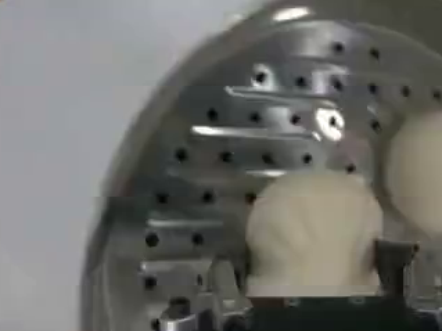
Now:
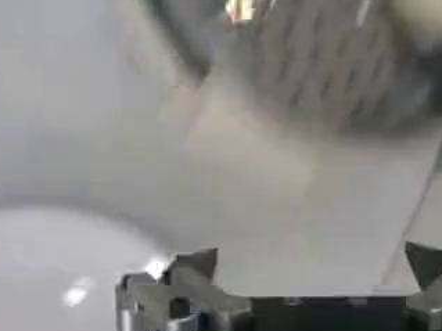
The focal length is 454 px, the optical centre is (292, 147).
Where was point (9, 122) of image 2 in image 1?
out of view
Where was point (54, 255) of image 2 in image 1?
out of view
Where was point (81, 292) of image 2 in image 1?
out of view
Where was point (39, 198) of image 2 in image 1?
out of view
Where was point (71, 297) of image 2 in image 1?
out of view
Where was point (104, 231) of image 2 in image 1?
out of view
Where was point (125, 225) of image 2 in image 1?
out of view
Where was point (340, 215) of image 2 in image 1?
out of view
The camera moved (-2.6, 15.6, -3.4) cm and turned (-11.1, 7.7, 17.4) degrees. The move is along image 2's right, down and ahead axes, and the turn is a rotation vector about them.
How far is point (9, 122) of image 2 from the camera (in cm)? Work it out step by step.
In image 1: out of view, so can't triangulate
Depth ≈ 36.2 cm
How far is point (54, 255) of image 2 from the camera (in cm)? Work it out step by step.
In image 1: out of view, so can't triangulate
Depth ≈ 37.3 cm
